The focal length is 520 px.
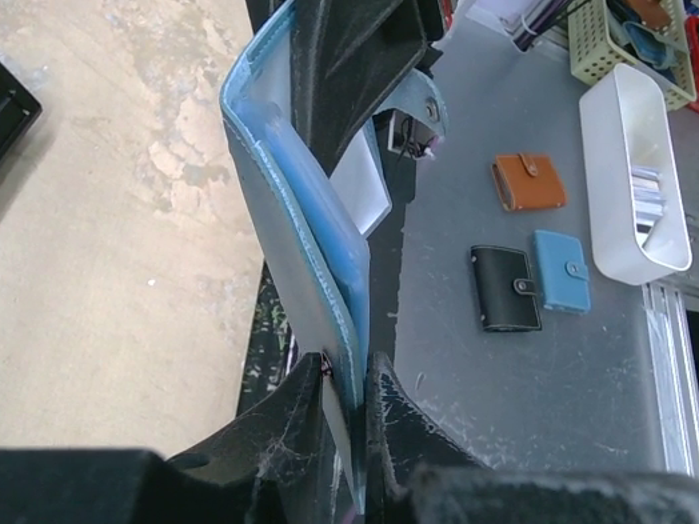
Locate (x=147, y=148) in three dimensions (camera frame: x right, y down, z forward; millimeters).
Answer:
(-201, -113, 530)

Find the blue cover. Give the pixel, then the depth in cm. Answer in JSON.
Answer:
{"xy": [298, 223], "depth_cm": 12.5}

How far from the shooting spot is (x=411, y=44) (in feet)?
0.65

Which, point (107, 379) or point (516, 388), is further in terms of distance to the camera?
point (516, 388)

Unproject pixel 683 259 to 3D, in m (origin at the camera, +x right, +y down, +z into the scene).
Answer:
(0.451, -0.004, 0.673)

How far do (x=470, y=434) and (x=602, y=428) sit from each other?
0.642 ft

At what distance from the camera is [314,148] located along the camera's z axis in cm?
16.8

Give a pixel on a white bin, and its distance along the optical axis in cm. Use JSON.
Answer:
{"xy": [638, 176], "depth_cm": 73.5}

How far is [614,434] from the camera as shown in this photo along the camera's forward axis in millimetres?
617

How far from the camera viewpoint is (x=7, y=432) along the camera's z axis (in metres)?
0.40

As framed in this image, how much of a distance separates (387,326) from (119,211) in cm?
28.6

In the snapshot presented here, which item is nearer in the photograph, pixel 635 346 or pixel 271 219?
pixel 271 219

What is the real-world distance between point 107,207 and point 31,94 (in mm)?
132

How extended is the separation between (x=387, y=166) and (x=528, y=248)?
0.712 feet

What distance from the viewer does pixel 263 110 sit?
134 millimetres

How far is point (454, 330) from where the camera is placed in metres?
0.58

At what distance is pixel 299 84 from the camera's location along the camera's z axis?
16.4 centimetres

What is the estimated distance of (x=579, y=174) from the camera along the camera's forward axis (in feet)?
2.54

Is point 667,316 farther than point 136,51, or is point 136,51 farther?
point 667,316
